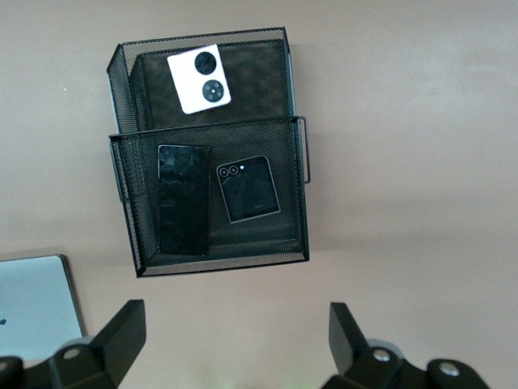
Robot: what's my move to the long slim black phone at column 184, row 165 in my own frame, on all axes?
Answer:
left: 9.1 centimetres; up: 7.0 centimetres; forward: 27.4 centimetres
